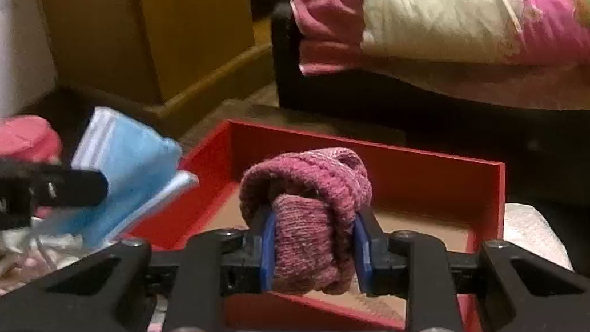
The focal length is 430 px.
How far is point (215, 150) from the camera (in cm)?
42.6
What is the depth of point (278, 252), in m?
0.12
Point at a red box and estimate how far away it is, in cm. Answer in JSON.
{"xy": [449, 190], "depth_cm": 38.1}
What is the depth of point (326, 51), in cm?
54.0
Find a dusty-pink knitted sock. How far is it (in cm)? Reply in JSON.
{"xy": [315, 192], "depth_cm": 13.1}
